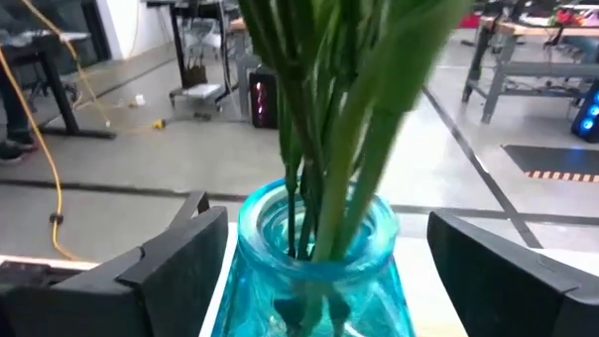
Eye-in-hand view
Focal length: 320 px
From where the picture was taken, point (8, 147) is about 2.3 metres away.
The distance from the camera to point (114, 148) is 2.5 metres.
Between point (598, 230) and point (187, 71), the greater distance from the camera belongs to point (187, 71).
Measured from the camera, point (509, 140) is 2.7 metres away.
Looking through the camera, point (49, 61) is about 2.4 metres away.
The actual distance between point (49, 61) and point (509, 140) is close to 3.7 metres.
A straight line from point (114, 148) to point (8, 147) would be 0.7 metres long.
